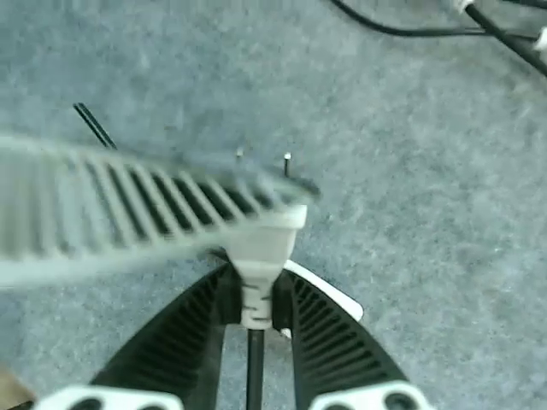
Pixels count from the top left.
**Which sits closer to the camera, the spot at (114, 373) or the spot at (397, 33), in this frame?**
The spot at (114, 373)

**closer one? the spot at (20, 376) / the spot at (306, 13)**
The spot at (20, 376)

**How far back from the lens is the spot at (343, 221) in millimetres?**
Approx. 196 mm

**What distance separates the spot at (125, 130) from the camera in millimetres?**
Approx. 213 mm

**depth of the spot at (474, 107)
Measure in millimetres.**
Approx. 204 mm

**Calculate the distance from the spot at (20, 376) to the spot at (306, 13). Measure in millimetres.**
Approx. 243 mm

